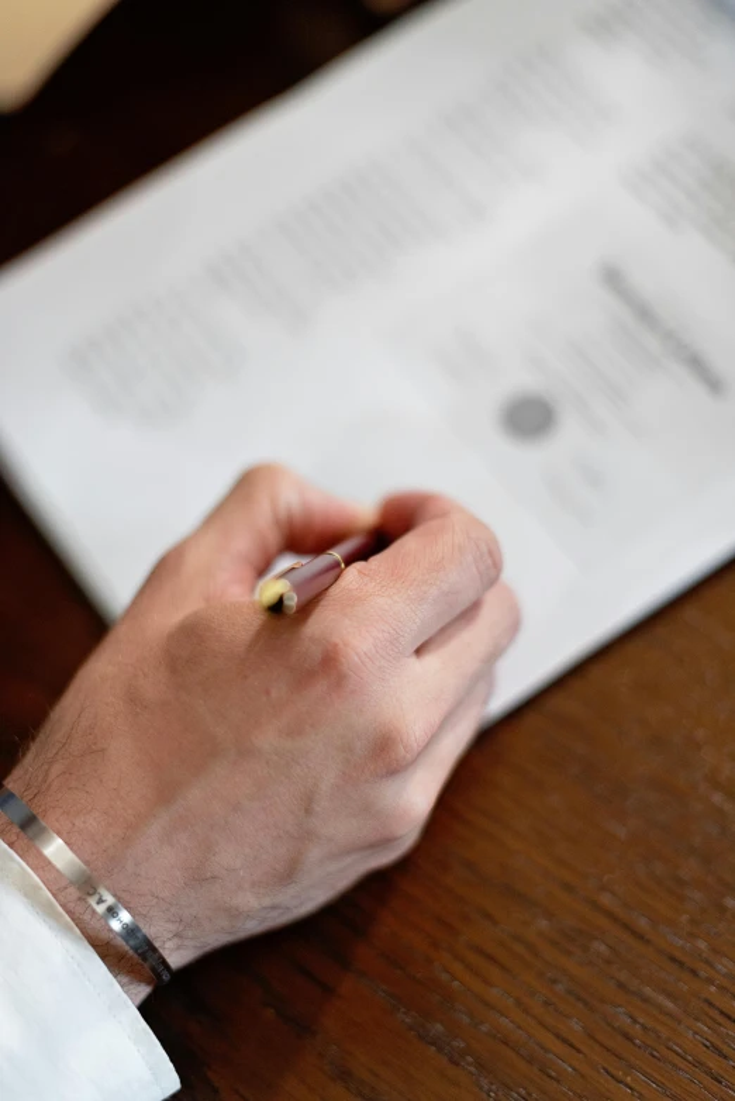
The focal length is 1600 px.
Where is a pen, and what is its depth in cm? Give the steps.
Pixel: (313, 576)
Edges: (262, 607), (378, 537)
Apparent size = √((378 − 262)² + (607 − 537)²) = 135 px
True size ≈ 3.7 cm
Distance = focal length × true size ÷ apparent size = 1600 × 3.7 ÷ 135 = 43.9 cm
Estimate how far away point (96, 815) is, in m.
0.448
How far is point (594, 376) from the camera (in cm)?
55.9
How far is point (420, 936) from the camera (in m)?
0.473
